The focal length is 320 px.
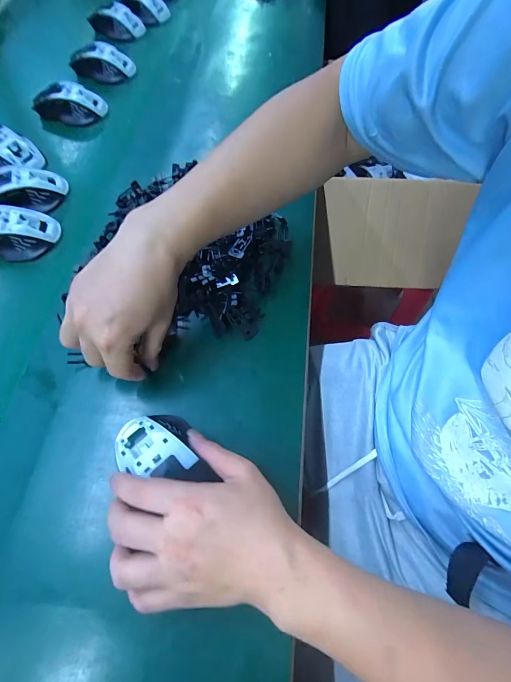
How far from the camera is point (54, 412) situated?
32.9 centimetres

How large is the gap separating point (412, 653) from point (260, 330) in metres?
0.29

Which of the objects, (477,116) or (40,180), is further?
(40,180)

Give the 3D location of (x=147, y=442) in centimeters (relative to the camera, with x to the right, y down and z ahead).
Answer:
(-9.9, 9.3, 29.5)

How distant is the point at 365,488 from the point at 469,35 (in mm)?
406

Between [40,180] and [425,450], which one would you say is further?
[40,180]

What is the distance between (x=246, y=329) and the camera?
0.37 m

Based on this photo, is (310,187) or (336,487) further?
(336,487)

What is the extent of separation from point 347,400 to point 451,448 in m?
0.13

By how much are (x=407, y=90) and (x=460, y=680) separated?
374mm

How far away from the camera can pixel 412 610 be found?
22.2 centimetres

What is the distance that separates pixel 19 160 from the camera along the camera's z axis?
0.49 m

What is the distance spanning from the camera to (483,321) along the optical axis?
0.28 m

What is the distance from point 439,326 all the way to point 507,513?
0.17m

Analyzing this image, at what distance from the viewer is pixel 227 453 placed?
29.1 centimetres

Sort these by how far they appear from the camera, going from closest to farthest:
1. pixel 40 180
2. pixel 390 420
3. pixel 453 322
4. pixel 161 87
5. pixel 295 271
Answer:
1. pixel 453 322
2. pixel 390 420
3. pixel 295 271
4. pixel 40 180
5. pixel 161 87

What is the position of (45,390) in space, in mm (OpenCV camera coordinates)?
(-219, 52, 335)

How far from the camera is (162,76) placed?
62.6 centimetres

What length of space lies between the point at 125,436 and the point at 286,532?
17.3 centimetres

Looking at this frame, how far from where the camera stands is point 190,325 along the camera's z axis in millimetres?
380

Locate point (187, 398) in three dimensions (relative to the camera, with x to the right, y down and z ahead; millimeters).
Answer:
(-71, 60, 338)

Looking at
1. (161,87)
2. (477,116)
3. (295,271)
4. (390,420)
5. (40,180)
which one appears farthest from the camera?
(161,87)

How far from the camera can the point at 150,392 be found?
338 mm
